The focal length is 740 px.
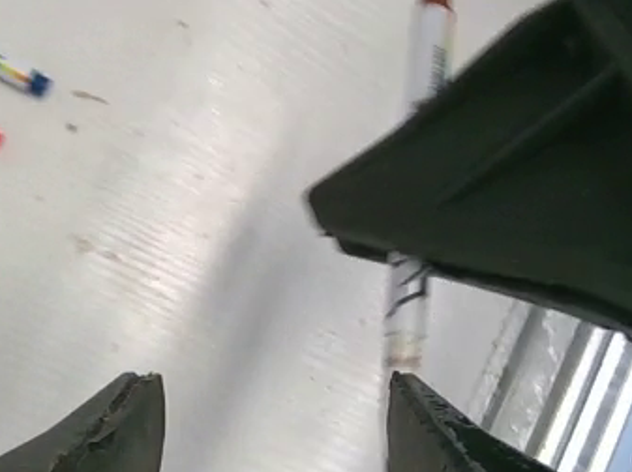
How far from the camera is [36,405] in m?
0.31

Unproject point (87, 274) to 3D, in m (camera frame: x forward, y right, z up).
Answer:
(0.322, -0.102, -0.017)

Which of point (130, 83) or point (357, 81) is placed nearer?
point (130, 83)

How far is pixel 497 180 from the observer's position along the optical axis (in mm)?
174

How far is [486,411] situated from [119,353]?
0.612ft

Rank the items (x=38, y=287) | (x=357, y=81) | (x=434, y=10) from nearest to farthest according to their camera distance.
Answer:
(x=434, y=10) → (x=38, y=287) → (x=357, y=81)

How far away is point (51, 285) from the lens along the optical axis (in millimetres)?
316

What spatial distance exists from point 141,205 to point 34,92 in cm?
6.8

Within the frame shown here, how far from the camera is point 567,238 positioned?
0.531 ft

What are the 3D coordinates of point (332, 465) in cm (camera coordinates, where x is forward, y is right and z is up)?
(34.4, 0.8, -11.0)

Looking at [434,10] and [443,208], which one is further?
[434,10]

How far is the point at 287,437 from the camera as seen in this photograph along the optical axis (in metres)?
0.34

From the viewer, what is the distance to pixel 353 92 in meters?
0.37

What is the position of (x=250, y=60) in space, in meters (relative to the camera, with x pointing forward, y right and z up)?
(0.360, -0.032, 0.083)

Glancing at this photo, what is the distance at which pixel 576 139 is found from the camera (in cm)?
16.7

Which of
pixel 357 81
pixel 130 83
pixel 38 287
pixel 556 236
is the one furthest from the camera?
pixel 357 81

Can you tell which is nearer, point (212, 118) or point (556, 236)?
point (556, 236)

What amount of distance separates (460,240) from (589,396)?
259 mm

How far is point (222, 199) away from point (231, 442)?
0.372 feet

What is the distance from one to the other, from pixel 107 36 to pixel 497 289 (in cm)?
23.3

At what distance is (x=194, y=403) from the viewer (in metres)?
0.33

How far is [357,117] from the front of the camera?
0.37 metres

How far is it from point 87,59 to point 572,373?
0.29 metres
